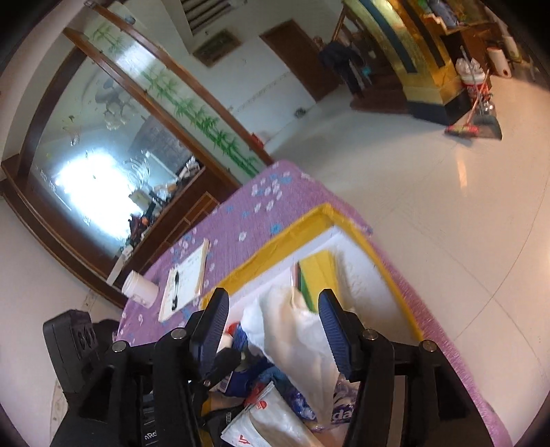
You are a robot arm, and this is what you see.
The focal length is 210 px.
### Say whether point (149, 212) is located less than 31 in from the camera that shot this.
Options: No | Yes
No

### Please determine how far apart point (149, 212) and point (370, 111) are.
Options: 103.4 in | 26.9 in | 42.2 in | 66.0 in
103.4 in

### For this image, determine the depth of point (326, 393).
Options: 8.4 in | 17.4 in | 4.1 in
4.1 in

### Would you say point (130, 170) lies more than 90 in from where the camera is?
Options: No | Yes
No

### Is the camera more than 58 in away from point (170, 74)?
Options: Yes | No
No

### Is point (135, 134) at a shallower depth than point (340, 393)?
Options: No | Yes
No

